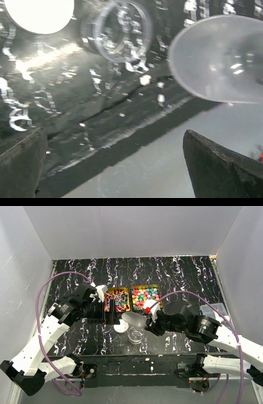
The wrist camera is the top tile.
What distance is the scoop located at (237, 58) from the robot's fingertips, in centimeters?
9.4 centimeters
